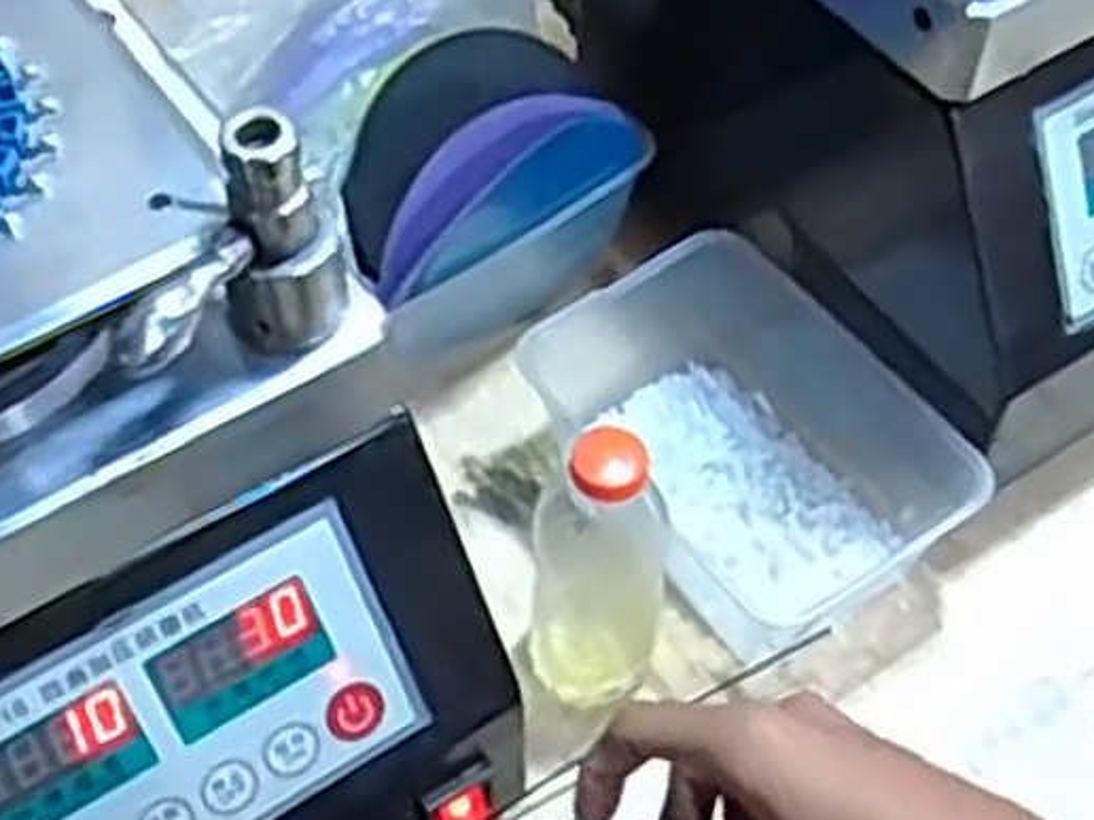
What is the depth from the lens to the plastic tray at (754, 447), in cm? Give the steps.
Opposite edges: (616, 280), (880, 596)
Real size across the view: about 17.2 cm
Apparent size = sqrt((880 - 616)^2 + (596 - 280)^2) = 412 px
Focal length: about 1540 px
Distance from the camera = focal length * real size / apparent size = 1540 * 17.2 / 412 = 64.3 cm
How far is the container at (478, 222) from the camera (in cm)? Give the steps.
Opposite edges: (366, 279), (626, 110)
Real size across the view: about 13.9 cm
Apparent size = sqrt((626 - 366)^2 + (279 - 110)^2) = 310 px
Distance from the camera = focal length * real size / apparent size = 1540 * 13.9 / 310 = 69.1 cm
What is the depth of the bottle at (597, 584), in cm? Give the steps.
Opposite edges: (606, 422), (591, 712)
Real size across the view: about 10.9 cm
Apparent size = sqrt((606 - 591)^2 + (712 - 422)^2) = 290 px
Distance from the camera = focal length * real size / apparent size = 1540 * 10.9 / 290 = 57.9 cm
